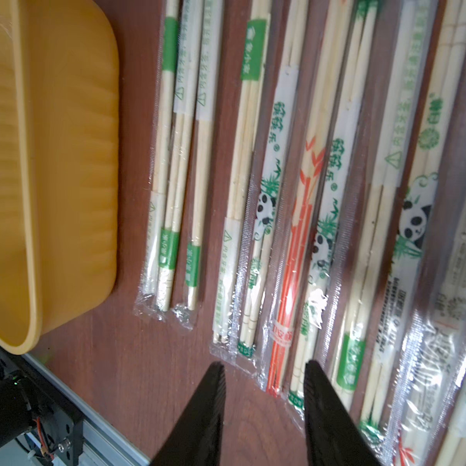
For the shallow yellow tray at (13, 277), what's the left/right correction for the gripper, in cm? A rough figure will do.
24 centimeters left.
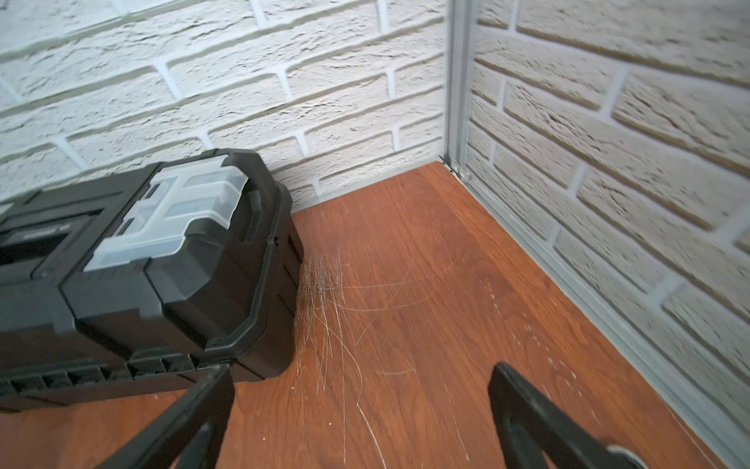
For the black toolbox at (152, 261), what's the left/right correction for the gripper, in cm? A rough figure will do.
16 centimeters left.
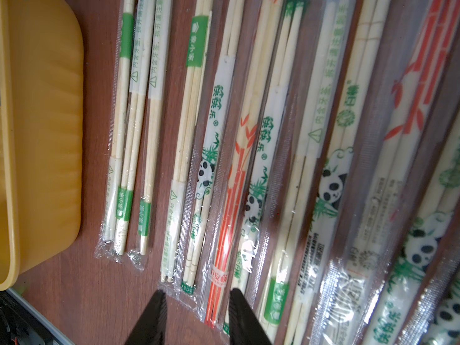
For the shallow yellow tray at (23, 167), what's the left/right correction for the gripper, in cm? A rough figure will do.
13 centimeters left.
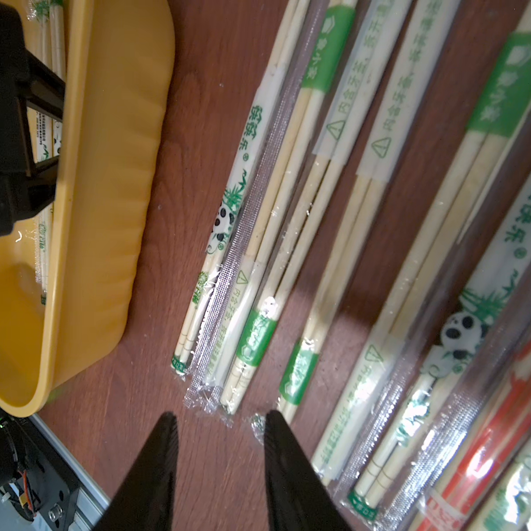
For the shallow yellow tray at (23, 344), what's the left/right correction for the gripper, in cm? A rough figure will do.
15 centimeters left.
